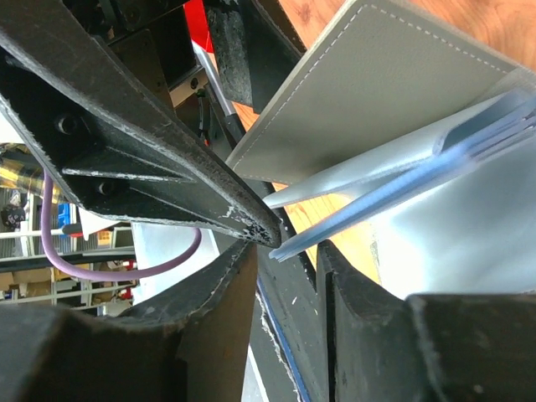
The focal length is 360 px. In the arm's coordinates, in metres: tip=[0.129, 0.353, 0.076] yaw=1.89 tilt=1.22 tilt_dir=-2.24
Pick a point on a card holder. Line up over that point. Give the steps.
Card holder: pixel (391, 71)
Where the gripper would land: (385, 235)
Error right in the picture ≈ 0.059 m
Error up in the picture ≈ 0.053 m
Picture right, in the arm's axes = (cos(yaw), sin(yaw)) = (cos(1.89), sin(1.89)) = (-0.314, 0.949)
Picture up, in the arm's axes = (-sin(yaw), cos(yaw)) = (-0.949, -0.314)
Move = error right × picture right + error up × picture up = 0.059 × (-0.314, 0.949) + 0.053 × (-0.949, -0.314) = (-0.069, 0.039) m
Goal = tip + move = (0.129, 0.353) + (-0.069, 0.039) = (0.060, 0.392) m
Length of the move = √((-0.069)² + 0.039²) = 0.079 m
Lined up already (within 0.02 m)? 0.079 ≥ 0.02, so no
